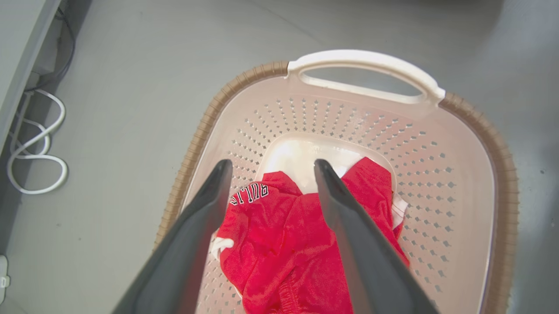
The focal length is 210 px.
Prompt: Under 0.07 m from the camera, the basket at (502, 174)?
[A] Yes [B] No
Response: [B]

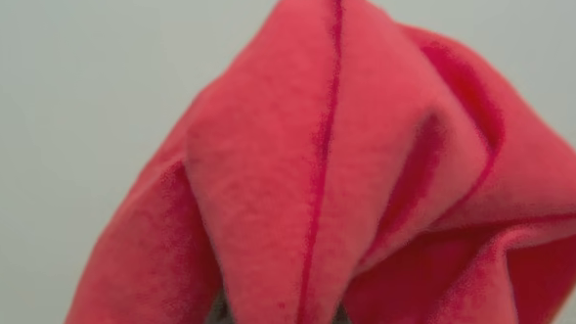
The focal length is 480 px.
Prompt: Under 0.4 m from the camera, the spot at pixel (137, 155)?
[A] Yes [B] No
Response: [B]

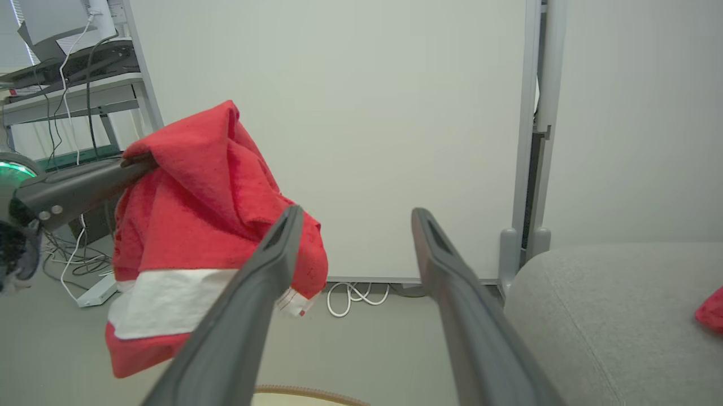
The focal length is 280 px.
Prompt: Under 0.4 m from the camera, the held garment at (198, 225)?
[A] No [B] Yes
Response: [B]

